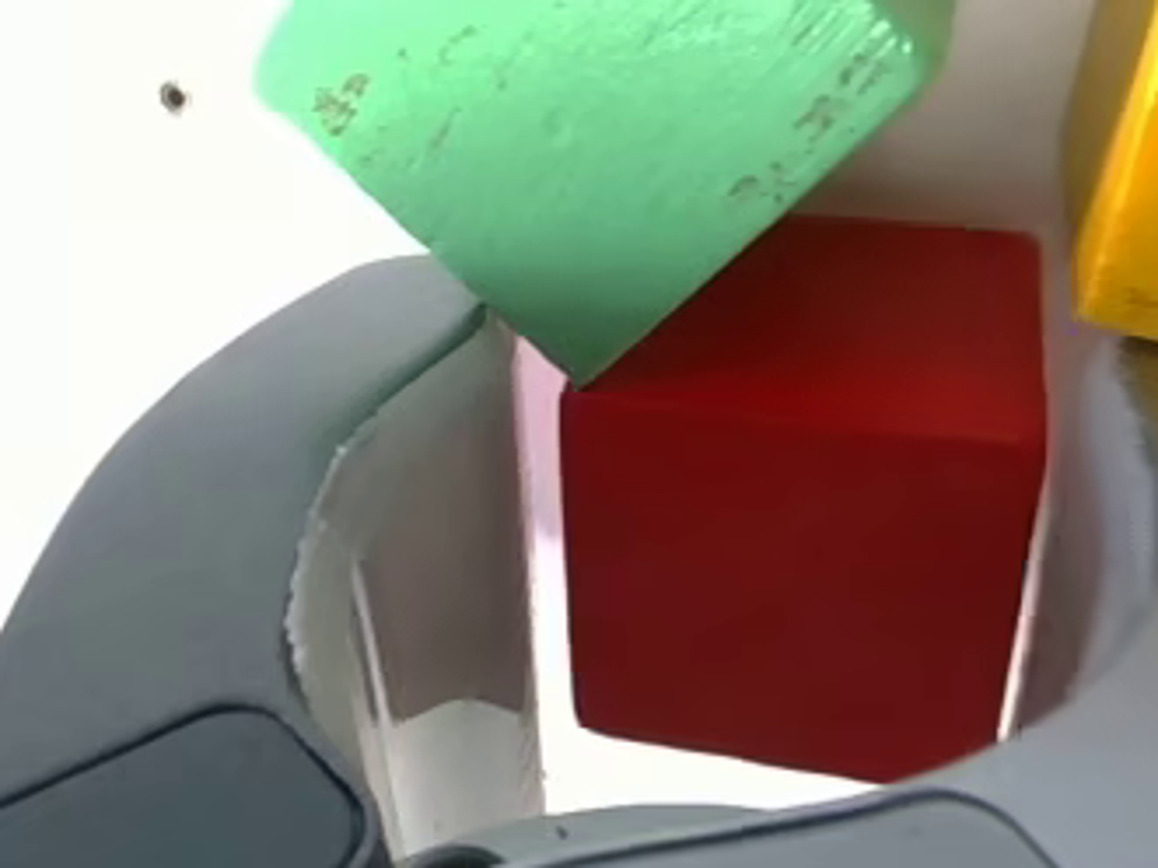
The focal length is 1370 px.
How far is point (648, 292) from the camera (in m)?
0.103
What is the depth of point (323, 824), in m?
0.067
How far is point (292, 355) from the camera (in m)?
0.102
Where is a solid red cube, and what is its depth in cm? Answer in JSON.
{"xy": [809, 463], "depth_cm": 10.7}
